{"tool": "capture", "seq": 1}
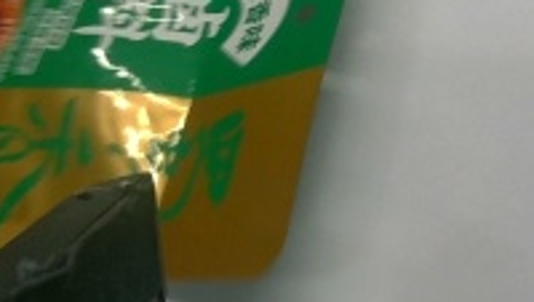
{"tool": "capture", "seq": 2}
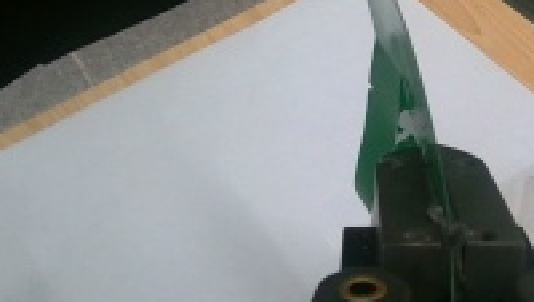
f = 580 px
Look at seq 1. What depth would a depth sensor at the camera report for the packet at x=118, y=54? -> ~20.6 cm
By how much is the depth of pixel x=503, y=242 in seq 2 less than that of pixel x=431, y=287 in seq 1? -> 6.9 cm
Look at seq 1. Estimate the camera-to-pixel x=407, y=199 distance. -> ~16.0 cm
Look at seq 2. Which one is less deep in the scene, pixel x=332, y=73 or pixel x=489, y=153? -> pixel x=489, y=153
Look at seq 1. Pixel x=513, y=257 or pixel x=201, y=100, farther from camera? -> pixel x=201, y=100
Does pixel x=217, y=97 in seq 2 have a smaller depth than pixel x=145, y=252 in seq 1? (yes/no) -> no
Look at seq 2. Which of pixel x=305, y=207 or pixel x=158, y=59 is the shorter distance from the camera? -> pixel x=305, y=207
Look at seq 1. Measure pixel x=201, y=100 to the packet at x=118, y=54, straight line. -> ~3.9 cm
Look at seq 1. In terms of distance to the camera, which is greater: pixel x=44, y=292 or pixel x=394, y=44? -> pixel x=394, y=44
